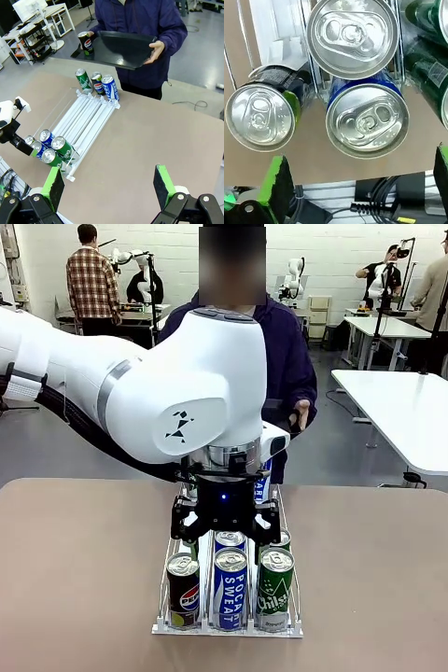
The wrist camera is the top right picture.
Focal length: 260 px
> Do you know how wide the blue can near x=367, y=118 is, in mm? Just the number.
50
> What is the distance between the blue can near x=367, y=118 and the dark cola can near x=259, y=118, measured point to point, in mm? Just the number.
76
